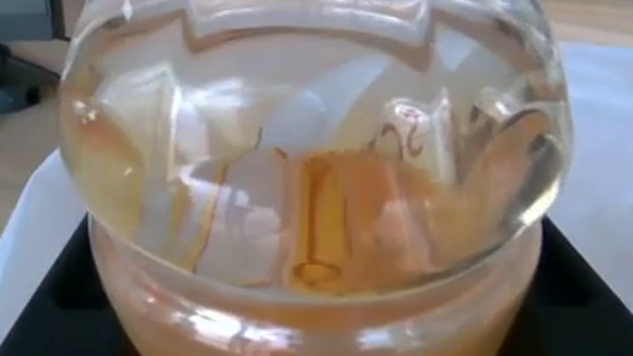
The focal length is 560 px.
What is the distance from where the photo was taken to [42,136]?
403 mm

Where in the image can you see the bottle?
[307,196]

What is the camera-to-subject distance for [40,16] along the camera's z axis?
0.292 meters

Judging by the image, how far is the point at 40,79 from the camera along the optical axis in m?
0.453

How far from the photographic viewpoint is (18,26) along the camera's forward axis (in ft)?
0.964
